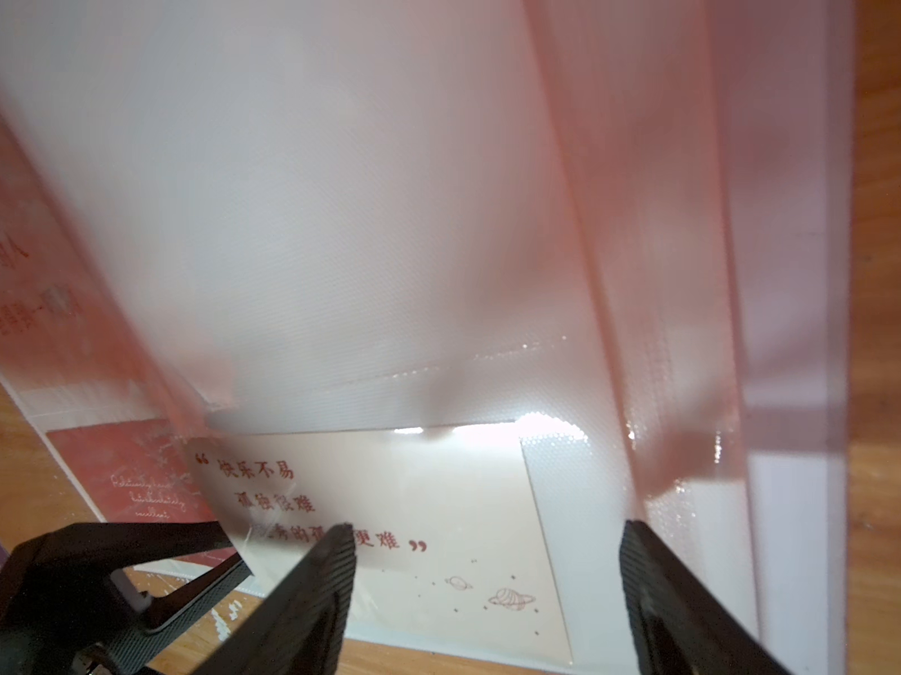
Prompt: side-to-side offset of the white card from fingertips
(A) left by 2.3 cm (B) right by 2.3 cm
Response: (A) left by 2.3 cm

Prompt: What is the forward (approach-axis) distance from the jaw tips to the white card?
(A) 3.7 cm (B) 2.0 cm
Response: (A) 3.7 cm

